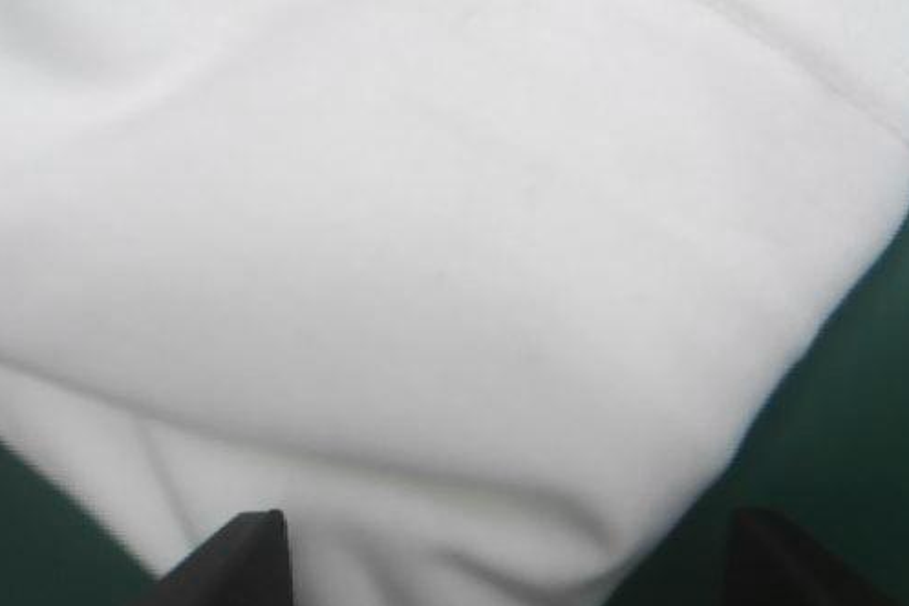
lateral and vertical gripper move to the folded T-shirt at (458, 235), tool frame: 1 cm to the left, then 4 cm up
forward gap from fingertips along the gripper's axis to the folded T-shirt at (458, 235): 2 cm
